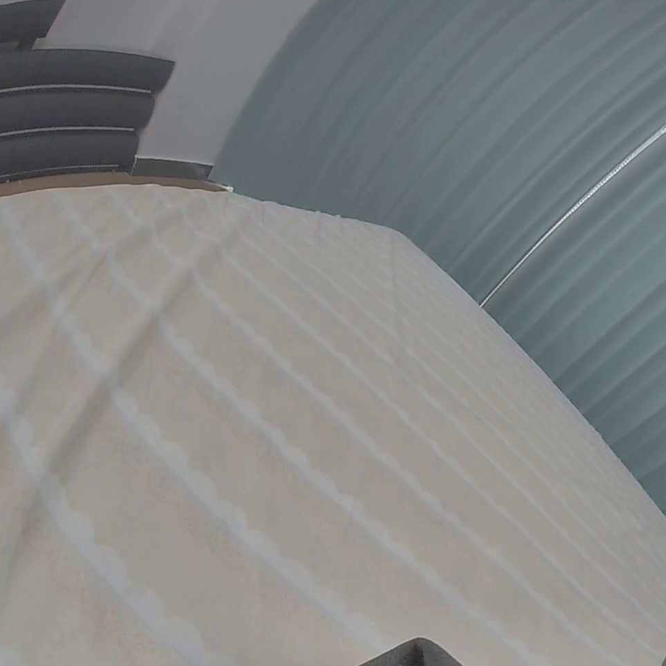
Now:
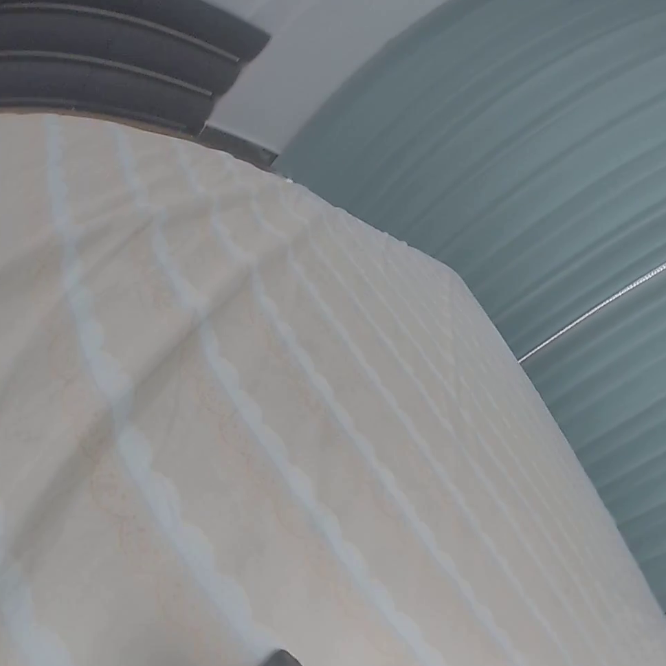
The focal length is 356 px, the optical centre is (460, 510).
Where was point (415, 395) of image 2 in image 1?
[352, 340]
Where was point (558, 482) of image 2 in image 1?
[524, 401]
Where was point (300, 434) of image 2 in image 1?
[247, 380]
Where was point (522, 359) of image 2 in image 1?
[486, 295]
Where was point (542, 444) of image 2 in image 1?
[505, 369]
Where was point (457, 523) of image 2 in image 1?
[398, 433]
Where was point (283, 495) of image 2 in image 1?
[236, 422]
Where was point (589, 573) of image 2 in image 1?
[563, 477]
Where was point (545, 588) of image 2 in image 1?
[503, 486]
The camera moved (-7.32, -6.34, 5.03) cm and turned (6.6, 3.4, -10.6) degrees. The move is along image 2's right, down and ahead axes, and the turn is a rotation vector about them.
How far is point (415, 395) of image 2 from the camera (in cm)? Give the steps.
Match in image 1: (352, 340)
Lens distortion: too large to triangulate
Depth ~ 37.2 cm
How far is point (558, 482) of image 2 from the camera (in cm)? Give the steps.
Match in image 1: (524, 401)
Lens distortion: small
With the camera's turn undone = (524, 401) rotated by (-6.6, -3.4, 10.6) degrees = (516, 456)
Disparity in x = 516 - 558 = -42 px
Pixels from centre = 516 - 460 = 56 px
Depth = (focal length * move right - pixels from centre * move ahead) / disparity = (356 * (-7.32) - 56 * 5.03) / (-42) = (-2605.92 - 281.68) / (-42) = -2887.6 / (-42) = 68.8 cm
